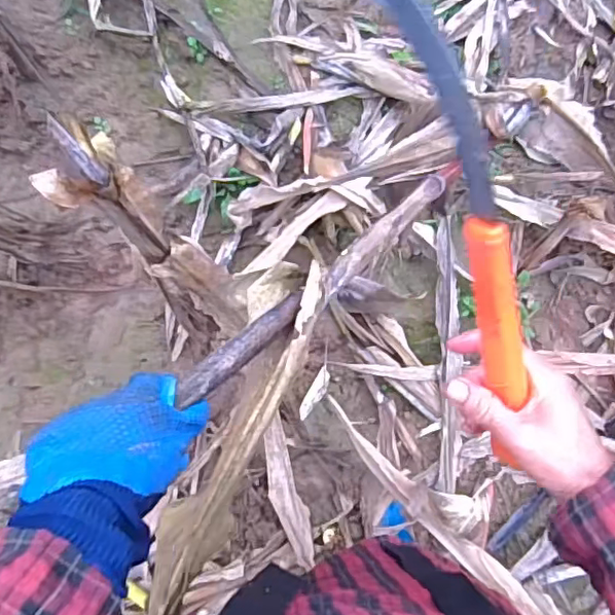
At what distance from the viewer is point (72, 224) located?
1.305m

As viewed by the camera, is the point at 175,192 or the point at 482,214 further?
the point at 175,192

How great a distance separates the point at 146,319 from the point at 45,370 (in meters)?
0.223

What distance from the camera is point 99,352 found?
1.315 meters

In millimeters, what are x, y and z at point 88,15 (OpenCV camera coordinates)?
(-507, -689, 1471)

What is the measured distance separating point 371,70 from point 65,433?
1.174 m

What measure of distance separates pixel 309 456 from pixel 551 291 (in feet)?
2.014

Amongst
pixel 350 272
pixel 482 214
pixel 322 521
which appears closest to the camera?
pixel 482 214

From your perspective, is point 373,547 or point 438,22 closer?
point 373,547

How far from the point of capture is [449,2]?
54.81 inches

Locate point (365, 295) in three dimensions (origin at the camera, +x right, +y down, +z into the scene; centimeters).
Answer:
(11.6, -2.3, 115.7)

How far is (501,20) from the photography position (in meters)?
1.347

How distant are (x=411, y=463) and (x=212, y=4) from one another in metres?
1.167

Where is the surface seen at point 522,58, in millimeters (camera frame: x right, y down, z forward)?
(505, -584, 1338)

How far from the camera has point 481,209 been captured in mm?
301

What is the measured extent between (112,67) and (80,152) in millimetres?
1135

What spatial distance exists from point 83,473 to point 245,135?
1.084 meters

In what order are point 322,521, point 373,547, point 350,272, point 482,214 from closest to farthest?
point 482,214 → point 350,272 → point 373,547 → point 322,521

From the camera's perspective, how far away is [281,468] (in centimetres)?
107.5

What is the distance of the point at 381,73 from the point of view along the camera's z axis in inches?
51.84

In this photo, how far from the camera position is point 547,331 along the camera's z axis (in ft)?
4.102

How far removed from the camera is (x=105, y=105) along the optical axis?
1416 millimetres

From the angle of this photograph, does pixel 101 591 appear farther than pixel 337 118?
No
